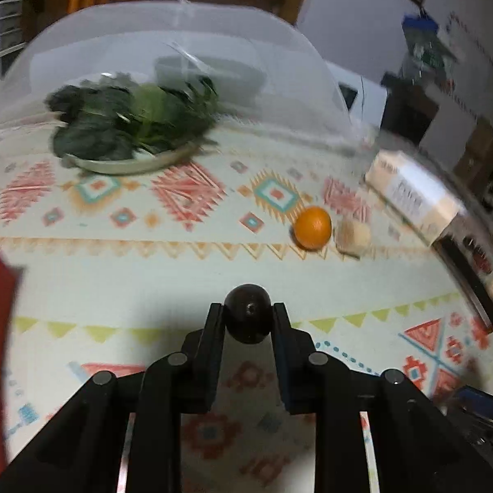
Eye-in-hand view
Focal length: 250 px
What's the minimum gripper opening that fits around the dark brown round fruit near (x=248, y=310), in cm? 2.2 cm
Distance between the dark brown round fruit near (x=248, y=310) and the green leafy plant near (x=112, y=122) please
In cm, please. 21.4 cm
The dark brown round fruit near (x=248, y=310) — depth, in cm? 11.1 cm
